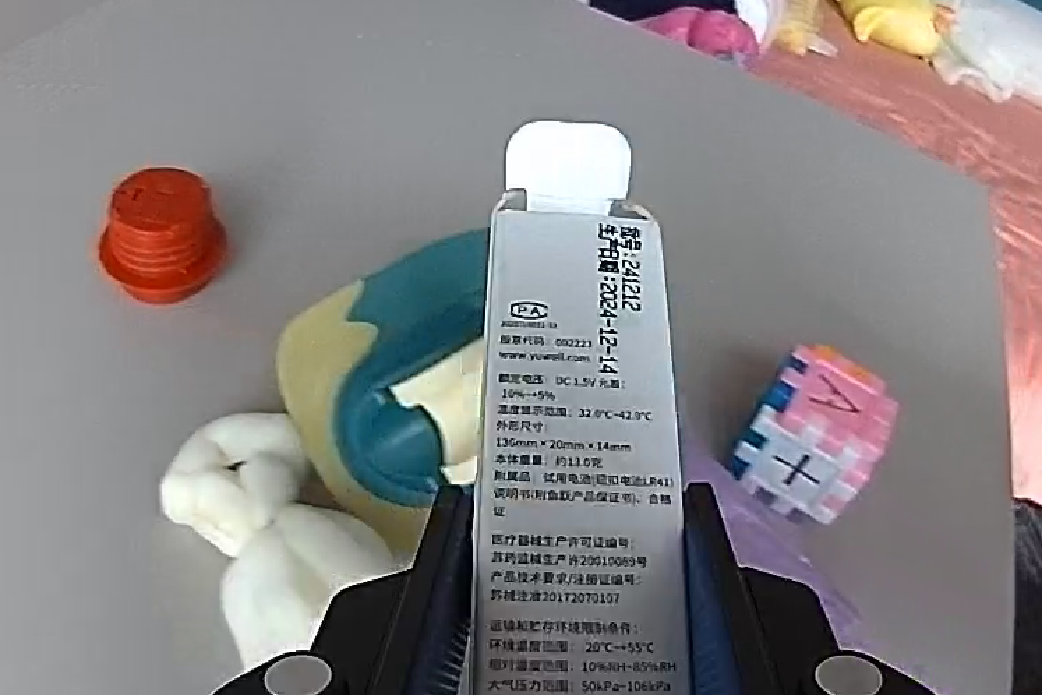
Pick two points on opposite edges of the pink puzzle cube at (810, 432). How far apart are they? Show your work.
Real size ~ 4.0 cm
Edges: (760, 403), (873, 470)
Apparent size = sqrt((873 - 760)**2 + (470 - 403)**2) = 131 px
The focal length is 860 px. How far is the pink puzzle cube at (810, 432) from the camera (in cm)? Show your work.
Distance from the camera = focal length * real size / apparent size = 860 * 4.0 / 131 = 26.3 cm
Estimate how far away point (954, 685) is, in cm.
23.6
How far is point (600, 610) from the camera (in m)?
0.103
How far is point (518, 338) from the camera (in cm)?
12.3
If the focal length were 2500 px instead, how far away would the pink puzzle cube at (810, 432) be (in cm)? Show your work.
Distance from the camera = focal length * real size / apparent size = 2500 * 4.0 / 131 = 76.3 cm
